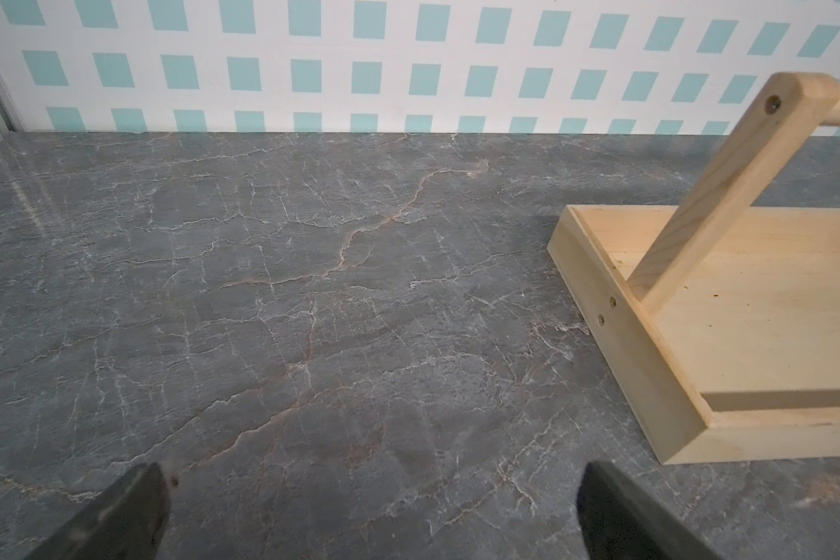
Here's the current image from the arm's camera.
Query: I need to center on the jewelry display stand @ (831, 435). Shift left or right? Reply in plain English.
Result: Right for the jewelry display stand.
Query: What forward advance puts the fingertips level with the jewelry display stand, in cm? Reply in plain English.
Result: The jewelry display stand is 7.6 cm ahead.
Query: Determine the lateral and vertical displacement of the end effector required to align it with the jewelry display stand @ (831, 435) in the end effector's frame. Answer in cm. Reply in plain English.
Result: It's 21.9 cm to the right and 7.2 cm down.
